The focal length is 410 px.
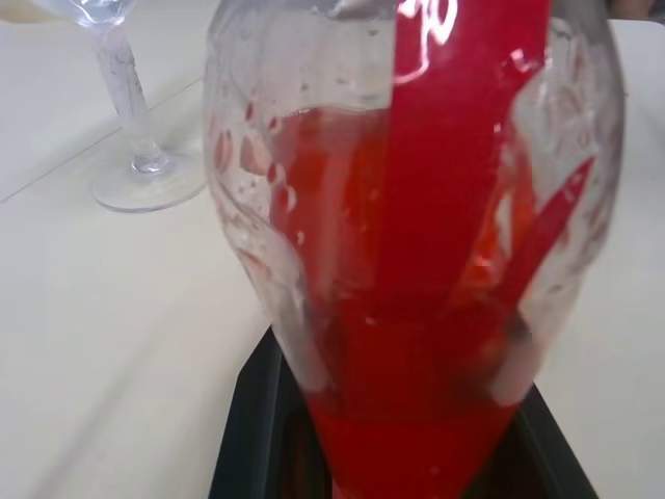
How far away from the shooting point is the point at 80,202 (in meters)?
0.23

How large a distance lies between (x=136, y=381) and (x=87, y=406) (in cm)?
1.7

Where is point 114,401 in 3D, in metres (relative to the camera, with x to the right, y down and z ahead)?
(-0.078, 0.054, 0.144)

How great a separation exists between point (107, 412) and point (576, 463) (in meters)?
0.14

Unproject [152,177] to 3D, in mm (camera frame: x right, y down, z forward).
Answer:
(-106, -44, 238)

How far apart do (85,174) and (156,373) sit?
0.17m

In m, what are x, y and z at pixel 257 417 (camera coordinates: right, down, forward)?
(-0.011, 0.025, 0.060)

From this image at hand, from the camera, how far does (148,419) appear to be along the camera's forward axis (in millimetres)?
140

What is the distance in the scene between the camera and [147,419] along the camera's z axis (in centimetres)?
14.0

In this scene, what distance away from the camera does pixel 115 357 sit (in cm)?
15.7

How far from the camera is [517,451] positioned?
6.2cm

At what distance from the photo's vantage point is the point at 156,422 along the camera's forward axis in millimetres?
139

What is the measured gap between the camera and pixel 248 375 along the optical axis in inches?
2.66

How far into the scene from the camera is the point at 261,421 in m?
0.06

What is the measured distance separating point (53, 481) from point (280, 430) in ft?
0.37

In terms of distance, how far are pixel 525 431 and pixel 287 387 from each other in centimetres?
3.7

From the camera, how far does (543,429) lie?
2.45 inches
